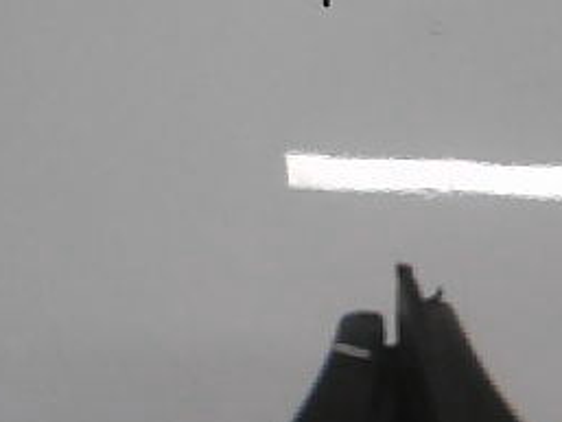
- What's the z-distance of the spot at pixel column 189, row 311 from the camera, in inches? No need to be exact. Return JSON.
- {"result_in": 15}
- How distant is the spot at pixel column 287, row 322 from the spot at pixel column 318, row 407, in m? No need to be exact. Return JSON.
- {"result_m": 0.28}
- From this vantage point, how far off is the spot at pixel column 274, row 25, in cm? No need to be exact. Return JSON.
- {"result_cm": 37}
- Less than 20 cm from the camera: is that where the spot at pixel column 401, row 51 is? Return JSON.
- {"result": false}
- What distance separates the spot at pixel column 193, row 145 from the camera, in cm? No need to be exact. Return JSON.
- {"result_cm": 37}
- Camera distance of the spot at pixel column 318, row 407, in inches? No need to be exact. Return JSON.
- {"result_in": 4}
